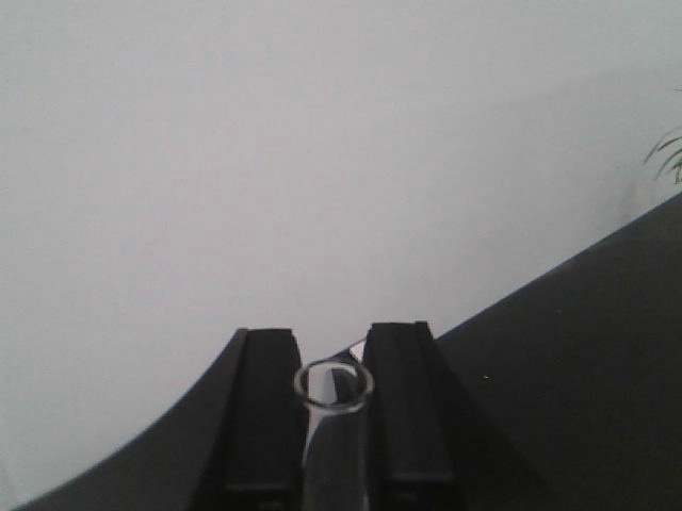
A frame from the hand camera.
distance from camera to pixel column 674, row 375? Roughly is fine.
about 68 cm

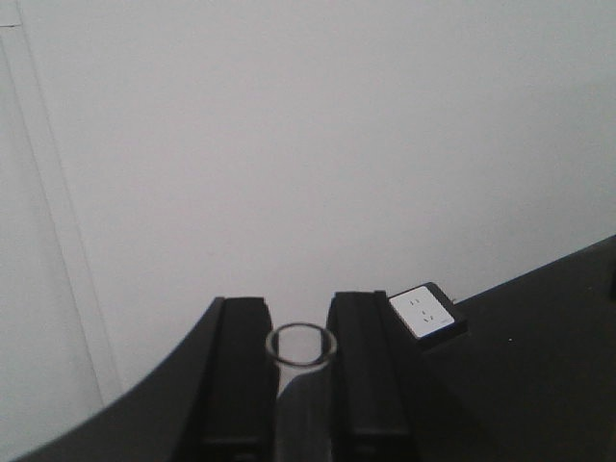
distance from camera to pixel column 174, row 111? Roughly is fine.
about 63 cm

